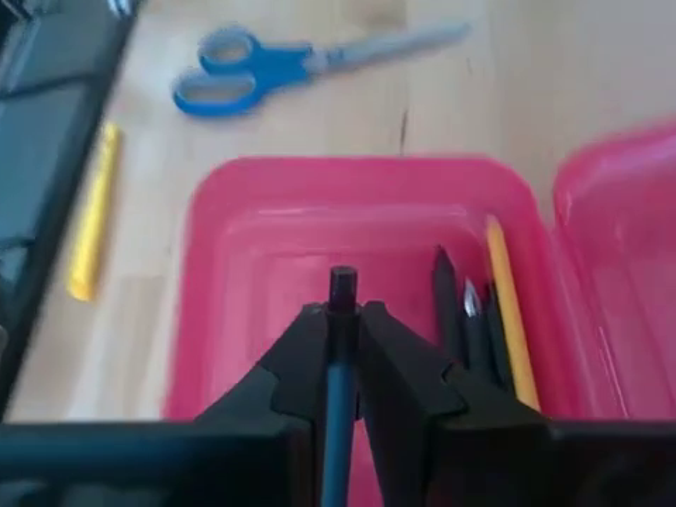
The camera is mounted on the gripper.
measured distance the spot at pixel [645, 278] to the spot at pixel [445, 242] (cm) = 7.7
the spot at pixel [451, 211] depth value (cm) = 20.8
camera range to the spot at pixel [147, 266] (cm) = 26.1
the spot at pixel [451, 340] depth (cm) = 18.4
depth of the spot at pixel [514, 185] (cm) = 18.7
measured depth of the spot at pixel [645, 278] (cm) = 18.5
